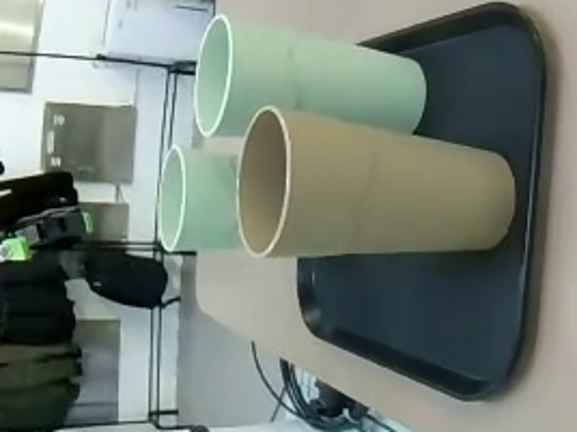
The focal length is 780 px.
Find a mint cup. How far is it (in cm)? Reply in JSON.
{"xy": [252, 67], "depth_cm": 48.8}
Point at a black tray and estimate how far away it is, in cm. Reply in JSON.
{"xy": [440, 319], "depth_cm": 56.3}
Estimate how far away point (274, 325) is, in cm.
85.2
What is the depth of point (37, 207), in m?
0.850
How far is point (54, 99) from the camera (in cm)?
386.4
